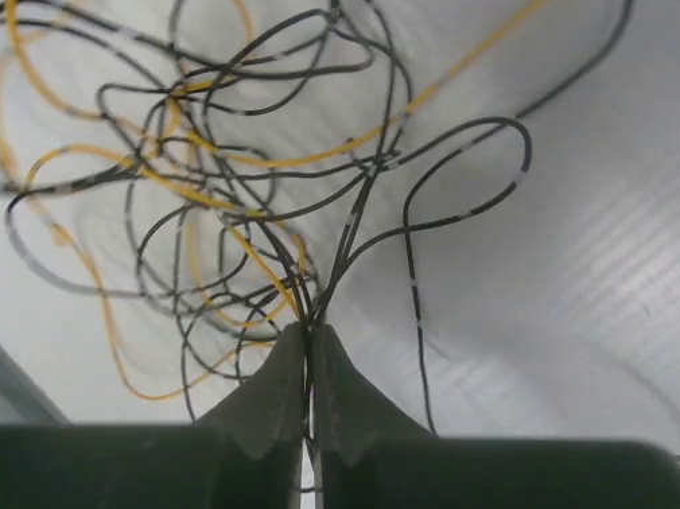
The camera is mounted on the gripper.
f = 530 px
Input: Depth estimate for the spot at (373, 197), please.
A) 2.9 inches B) 6.3 inches
Output: B)
Input: Ranking the spot at (183, 197) and the spot at (508, 168) by distance from the camera, which comes out farther?
A) the spot at (508, 168) B) the spot at (183, 197)
Output: B)
Input: The spot at (529, 198) — depth?
A) 1.9 inches B) 5.8 inches C) 3.3 inches D) 1.1 inches
Output: B)
Input: Depth reading at the spot at (462, 358)?
A) 6.4 inches B) 3.3 inches
Output: A)
Input: Need depth of the spot at (585, 279) from the camera.
A) 8.5 inches B) 5.8 inches C) 3.9 inches D) 12.6 inches
Output: B)
Input: Estimate how far from the lens the spot at (601, 163) is.
A) 3.9 inches B) 5.5 inches
Output: B)
Input: I'm wondering how far the spot at (601, 163) is from the spot at (529, 198). (Unit: inches)
Output: 0.7 inches
